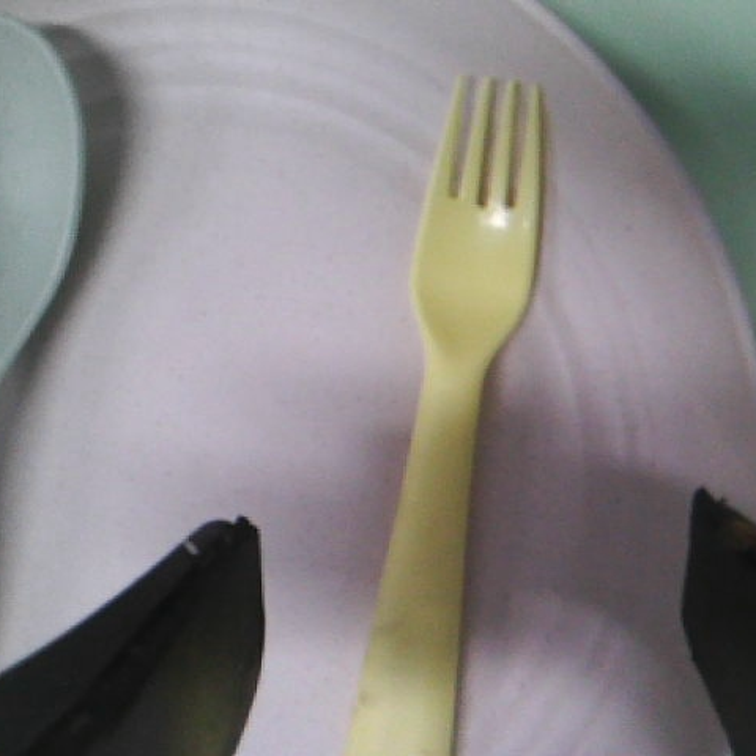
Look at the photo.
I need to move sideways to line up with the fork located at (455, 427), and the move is 3 mm left.
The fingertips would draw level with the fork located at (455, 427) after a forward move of 48 mm.
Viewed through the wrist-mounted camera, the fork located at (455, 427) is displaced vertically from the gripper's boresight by 1 mm up.
